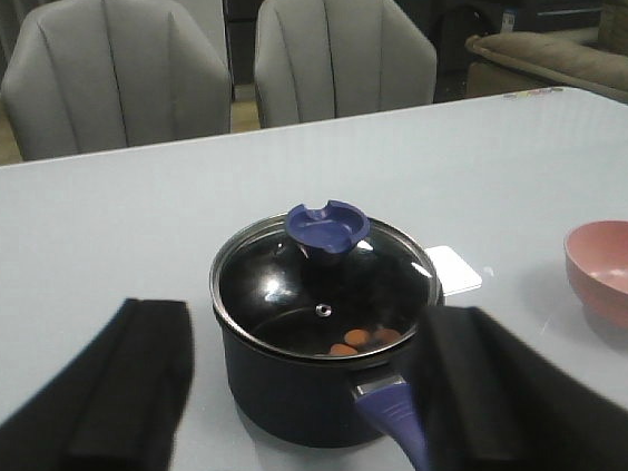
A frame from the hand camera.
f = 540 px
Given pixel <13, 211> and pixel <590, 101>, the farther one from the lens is pixel <590, 101>.
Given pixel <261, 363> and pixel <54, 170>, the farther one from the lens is pixel <54, 170>.
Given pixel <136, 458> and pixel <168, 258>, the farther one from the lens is pixel <168, 258>.
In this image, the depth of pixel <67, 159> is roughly 82.8 cm.
